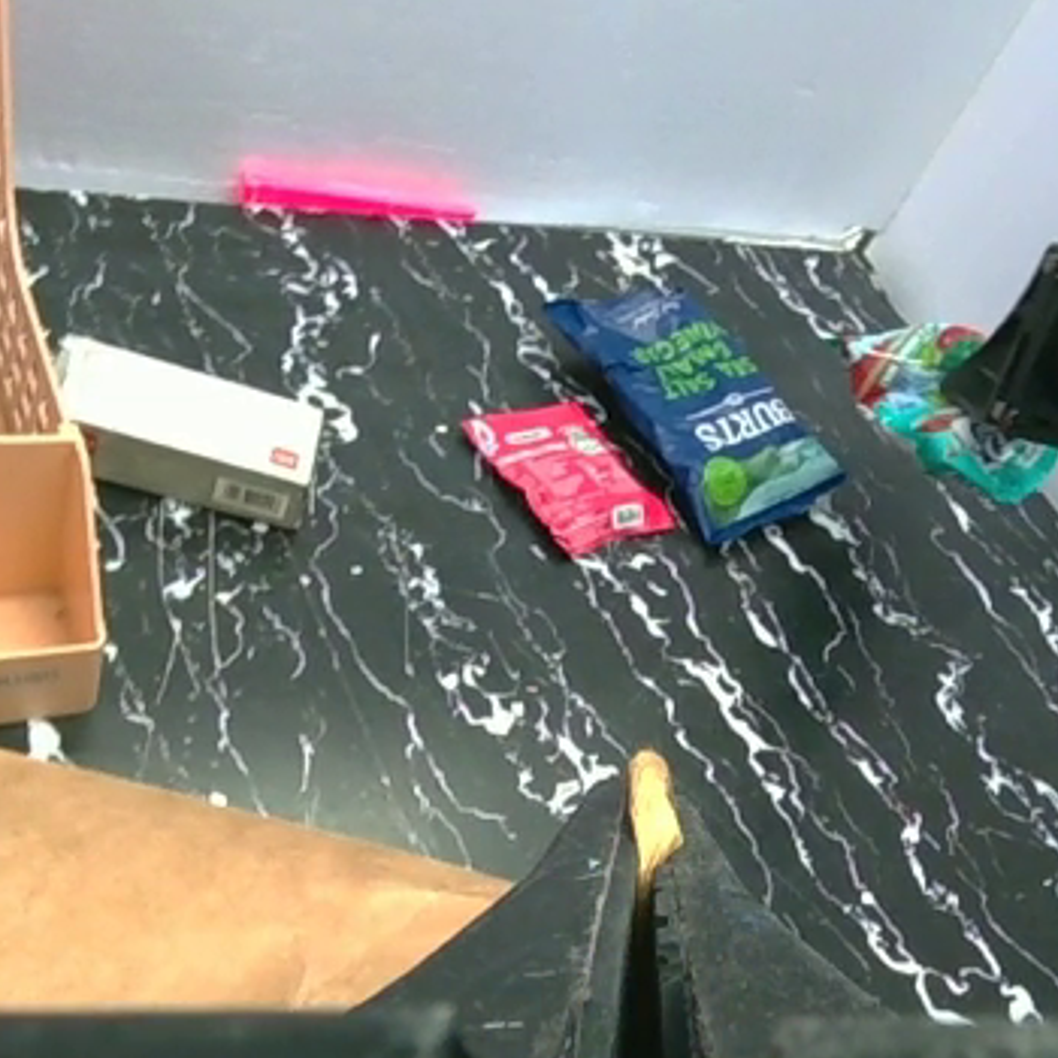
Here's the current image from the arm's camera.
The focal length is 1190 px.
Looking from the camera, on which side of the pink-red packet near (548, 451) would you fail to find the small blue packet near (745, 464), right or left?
Left
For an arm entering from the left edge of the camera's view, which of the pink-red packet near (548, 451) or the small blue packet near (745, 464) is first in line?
The pink-red packet
